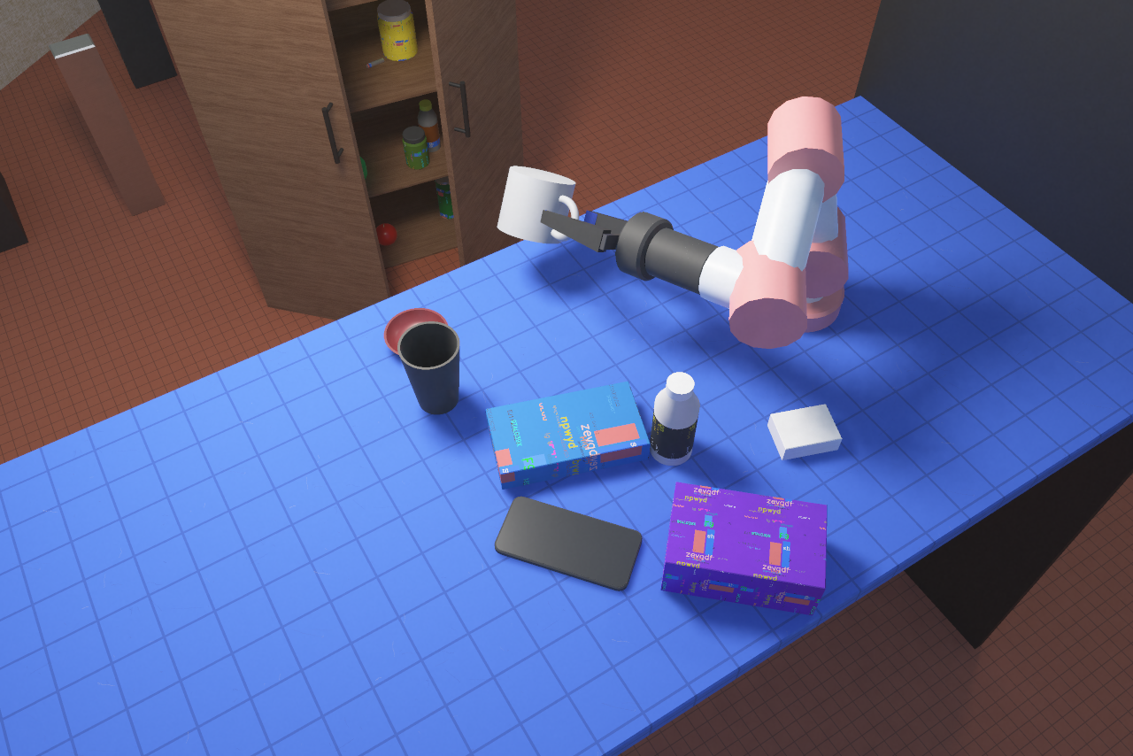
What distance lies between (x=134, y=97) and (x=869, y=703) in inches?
108.58

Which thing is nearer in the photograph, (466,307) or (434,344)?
(434,344)

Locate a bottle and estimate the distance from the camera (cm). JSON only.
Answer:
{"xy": [674, 420], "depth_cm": 105.2}

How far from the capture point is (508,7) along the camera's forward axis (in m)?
2.101

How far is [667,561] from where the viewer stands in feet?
3.197

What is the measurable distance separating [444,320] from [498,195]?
1.215m

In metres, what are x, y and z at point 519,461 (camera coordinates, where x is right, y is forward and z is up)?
(-0.054, 1.086, -0.095)

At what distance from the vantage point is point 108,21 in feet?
9.468

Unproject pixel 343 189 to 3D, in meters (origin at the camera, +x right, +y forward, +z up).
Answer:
(-0.486, 2.088, 0.410)

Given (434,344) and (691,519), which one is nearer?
(691,519)

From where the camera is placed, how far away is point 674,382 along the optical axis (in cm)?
103.7

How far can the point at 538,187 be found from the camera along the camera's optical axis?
3.878 feet

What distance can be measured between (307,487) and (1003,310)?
91.8 cm

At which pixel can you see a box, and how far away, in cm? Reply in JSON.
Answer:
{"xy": [566, 435], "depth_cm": 110.8}

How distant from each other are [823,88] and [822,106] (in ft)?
7.093

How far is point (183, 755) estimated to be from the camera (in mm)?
925

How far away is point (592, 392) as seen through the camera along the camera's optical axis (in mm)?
1145

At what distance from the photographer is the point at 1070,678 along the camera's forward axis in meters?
1.898

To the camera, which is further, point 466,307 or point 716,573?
point 466,307
